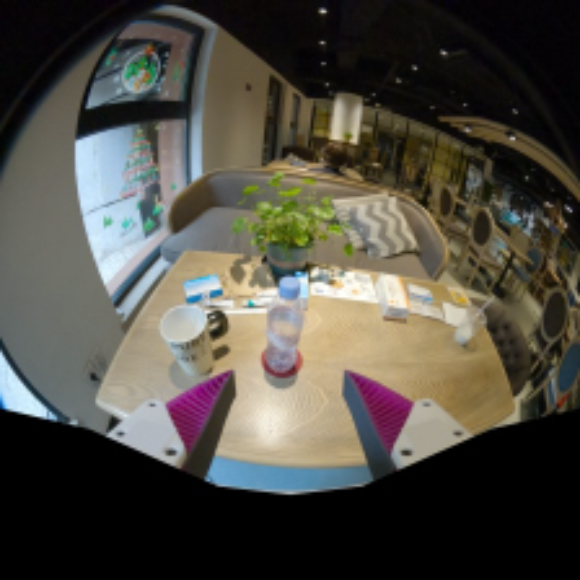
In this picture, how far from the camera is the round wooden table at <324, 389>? 43 cm
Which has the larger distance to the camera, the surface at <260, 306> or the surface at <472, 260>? the surface at <472, 260>
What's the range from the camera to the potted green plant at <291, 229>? 59 cm
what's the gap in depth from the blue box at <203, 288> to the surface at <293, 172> 94 cm
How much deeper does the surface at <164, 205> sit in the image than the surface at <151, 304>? 84 cm
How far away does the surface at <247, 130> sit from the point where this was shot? 230 cm
